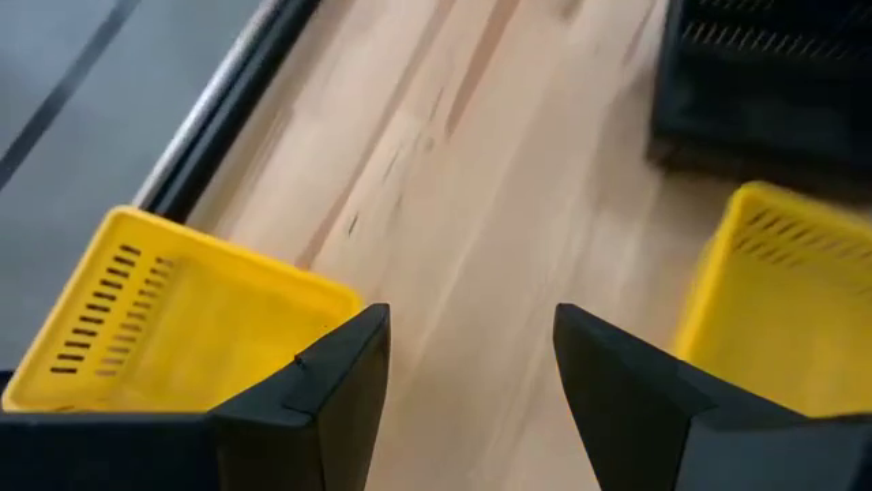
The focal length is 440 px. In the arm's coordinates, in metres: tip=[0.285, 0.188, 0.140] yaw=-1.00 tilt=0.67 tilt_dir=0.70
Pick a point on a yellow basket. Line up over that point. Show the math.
Yellow basket: at (185, 314)
Going straight down, the gripper lands at: (485, 363)
Offset right in the picture ≈ -0.188 m
Offset up in the picture ≈ 0.031 m
Picture right, in the arm's axes = (cos(yaw), sin(yaw)) = (cos(-1.00), sin(-1.00)) = (0.540, -0.841)
Picture up, in the arm's axes = (-sin(yaw), cos(yaw)) = (0.841, 0.540)
Move = offset right × picture right + offset up × picture up = -0.188 × (0.540, -0.841) + 0.031 × (0.841, 0.540) = (-0.075, 0.175) m
Target = tip + move = (0.285, 0.188) + (-0.075, 0.175) = (0.210, 0.363) m
Distance to move = √((-0.075)² + 0.175²) = 0.190 m
Lined up before moving (within 0.02 m)? 0.190 ≥ 0.02, so no
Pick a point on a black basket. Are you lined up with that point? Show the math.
Black basket: at (765, 101)
Going straight down, the gripper lands at: (485, 363)
Offset right in the picture ≈ 0.186 m
Offset up in the picture ≈ 0.160 m
Picture right, in the arm's axes = (cos(yaw), sin(yaw)) = (cos(-1.00), sin(-1.00)) = (0.540, -0.841)
Picture up, in the arm's axes = (-sin(yaw), cos(yaw)) = (0.841, 0.540)
Move = offset right × picture right + offset up × picture up = 0.186 × (0.540, -0.841) + 0.160 × (0.841, 0.540) = (0.235, -0.070) m
Target = tip + move = (0.285, 0.188) + (0.235, -0.070) = (0.520, 0.118) m
Distance to move = √(0.235² + (-0.070)²) = 0.245 m
Lined up (within 0.02 m)? 0.245 ≥ 0.02, so no
